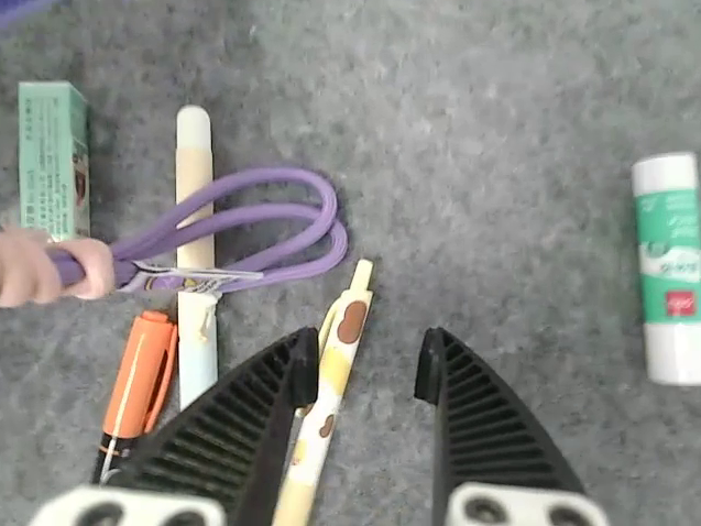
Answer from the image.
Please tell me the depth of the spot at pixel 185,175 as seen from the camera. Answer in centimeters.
The spot at pixel 185,175 sits about 17.3 cm away.

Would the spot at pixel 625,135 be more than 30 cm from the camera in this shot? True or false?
false

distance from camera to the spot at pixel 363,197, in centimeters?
The camera is 18.5 cm from the spot at pixel 363,197.

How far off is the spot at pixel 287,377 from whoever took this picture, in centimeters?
Maybe 11.2 cm.

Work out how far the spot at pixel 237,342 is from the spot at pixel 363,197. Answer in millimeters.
Looks like 70 mm.

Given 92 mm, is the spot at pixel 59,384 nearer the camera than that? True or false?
false

